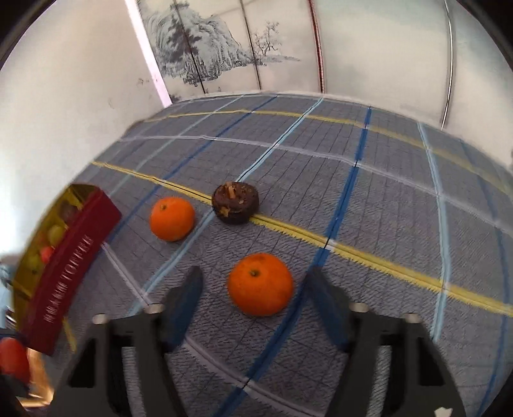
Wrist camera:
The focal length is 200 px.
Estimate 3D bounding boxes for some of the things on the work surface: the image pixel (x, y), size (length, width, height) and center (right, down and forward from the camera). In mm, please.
1. dark brown mangosteen: [233, 202]; [36, 25, 26]; [-16, -2, 158] mm

